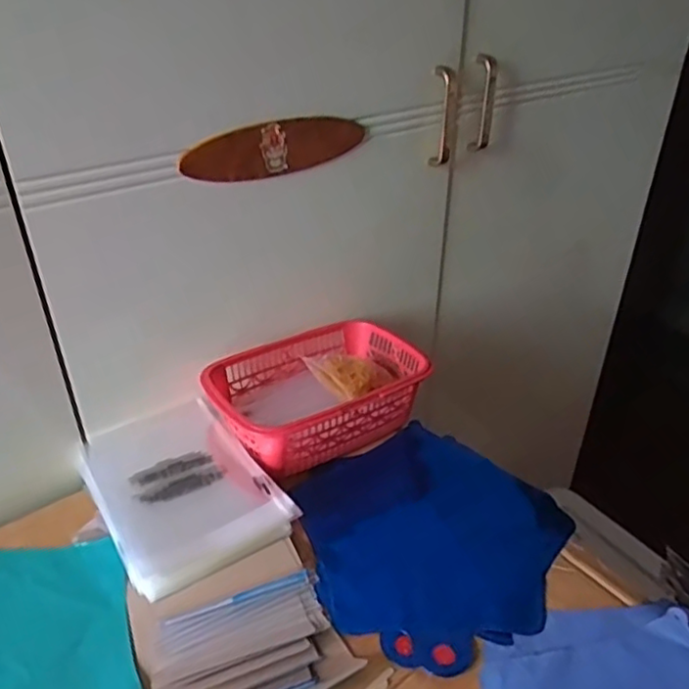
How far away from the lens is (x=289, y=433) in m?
0.582

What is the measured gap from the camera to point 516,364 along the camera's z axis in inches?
55.24

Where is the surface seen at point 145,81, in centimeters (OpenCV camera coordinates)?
(-21.4, -28.2, 69.1)

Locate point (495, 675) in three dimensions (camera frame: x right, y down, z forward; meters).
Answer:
(0.106, 0.233, 0.452)

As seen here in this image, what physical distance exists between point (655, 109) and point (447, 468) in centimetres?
71.6

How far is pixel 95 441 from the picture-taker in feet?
2.080

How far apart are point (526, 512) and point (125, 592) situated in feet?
1.184

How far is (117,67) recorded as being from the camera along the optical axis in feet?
2.250

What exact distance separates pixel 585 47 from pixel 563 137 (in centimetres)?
15.0

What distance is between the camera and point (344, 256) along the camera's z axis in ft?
2.546

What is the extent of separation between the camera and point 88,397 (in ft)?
2.104

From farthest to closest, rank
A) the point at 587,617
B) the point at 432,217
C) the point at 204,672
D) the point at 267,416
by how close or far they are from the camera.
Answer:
the point at 432,217 → the point at 267,416 → the point at 587,617 → the point at 204,672

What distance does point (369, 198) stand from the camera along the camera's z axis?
0.751m

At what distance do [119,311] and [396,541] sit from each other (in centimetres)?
35.7

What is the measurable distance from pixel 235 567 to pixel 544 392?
40.30 inches

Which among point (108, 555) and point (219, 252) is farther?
point (219, 252)

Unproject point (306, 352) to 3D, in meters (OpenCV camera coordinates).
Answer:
(-0.043, 0.010, 0.737)

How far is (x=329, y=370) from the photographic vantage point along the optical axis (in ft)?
2.209

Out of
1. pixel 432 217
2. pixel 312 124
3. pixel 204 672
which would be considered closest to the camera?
pixel 204 672

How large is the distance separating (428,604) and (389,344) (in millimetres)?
304

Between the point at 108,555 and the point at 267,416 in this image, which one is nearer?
the point at 108,555

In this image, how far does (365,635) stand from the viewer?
48.0cm

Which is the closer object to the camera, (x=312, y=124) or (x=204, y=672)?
(x=204, y=672)
